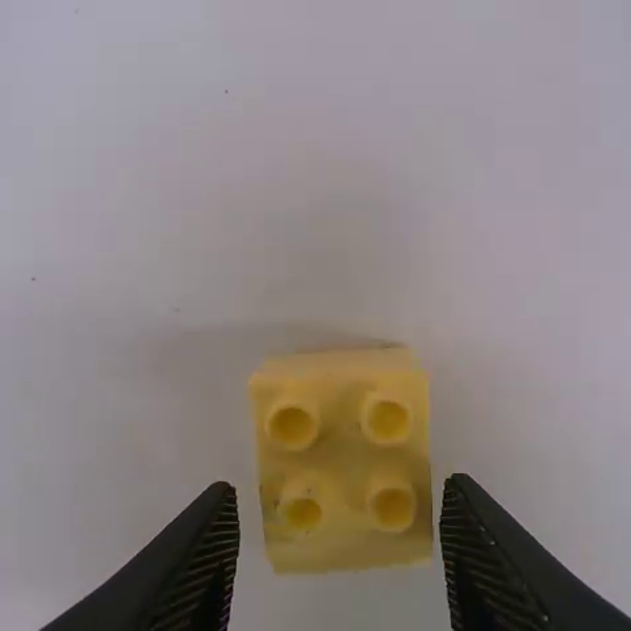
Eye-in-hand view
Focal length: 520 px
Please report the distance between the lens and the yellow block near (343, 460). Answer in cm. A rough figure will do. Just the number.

9

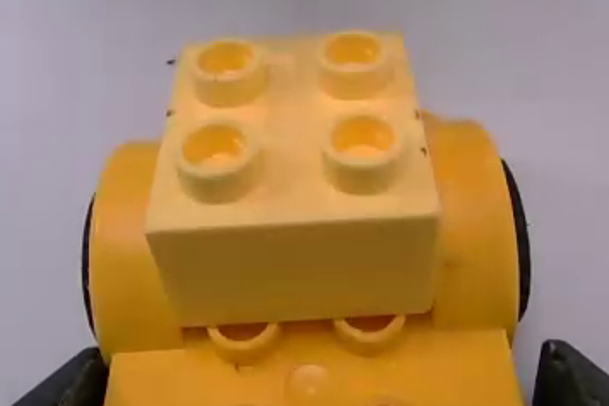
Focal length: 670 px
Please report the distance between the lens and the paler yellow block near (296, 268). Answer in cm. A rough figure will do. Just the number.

7

